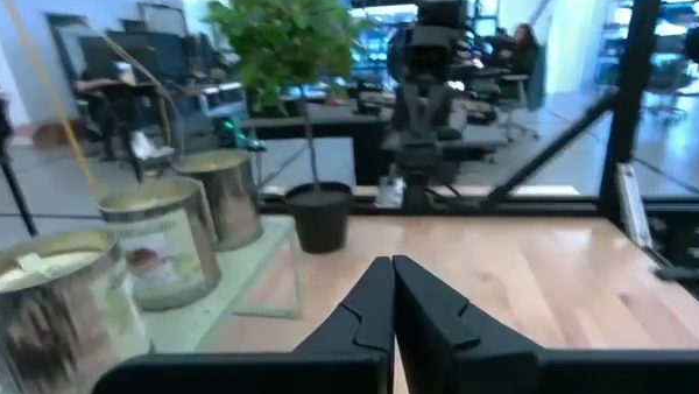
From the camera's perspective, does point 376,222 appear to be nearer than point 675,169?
Yes

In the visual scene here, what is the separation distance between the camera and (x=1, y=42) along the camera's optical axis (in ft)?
13.875

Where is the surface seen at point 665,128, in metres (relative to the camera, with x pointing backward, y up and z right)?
(-3.730, 0.684, 3.174)

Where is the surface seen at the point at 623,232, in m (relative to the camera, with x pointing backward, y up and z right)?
(-0.651, -0.062, 0.481)

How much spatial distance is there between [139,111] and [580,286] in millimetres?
4148

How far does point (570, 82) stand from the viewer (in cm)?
422.5

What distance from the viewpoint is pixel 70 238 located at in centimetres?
23.9

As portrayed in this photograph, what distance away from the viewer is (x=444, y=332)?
0.062 m

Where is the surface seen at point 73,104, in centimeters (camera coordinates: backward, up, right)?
(-403.6, 99.1, -294.9)

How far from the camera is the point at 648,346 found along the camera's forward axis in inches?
16.06

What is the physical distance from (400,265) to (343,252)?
1.850 feet

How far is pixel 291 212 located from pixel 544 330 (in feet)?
1.326

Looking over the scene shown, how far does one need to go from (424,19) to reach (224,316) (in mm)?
428

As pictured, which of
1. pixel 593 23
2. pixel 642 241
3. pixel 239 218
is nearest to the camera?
pixel 239 218

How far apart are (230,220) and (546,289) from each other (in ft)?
1.413

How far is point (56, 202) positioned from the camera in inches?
118.30

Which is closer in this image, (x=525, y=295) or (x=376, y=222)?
(x=525, y=295)

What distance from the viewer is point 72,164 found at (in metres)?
3.998

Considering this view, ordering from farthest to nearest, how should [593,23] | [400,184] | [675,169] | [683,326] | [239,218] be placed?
1. [593,23]
2. [675,169]
3. [400,184]
4. [683,326]
5. [239,218]

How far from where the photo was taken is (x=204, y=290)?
321mm

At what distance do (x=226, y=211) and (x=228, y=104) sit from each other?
4.295m

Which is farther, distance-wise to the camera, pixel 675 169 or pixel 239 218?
pixel 675 169

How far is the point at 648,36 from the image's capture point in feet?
1.932
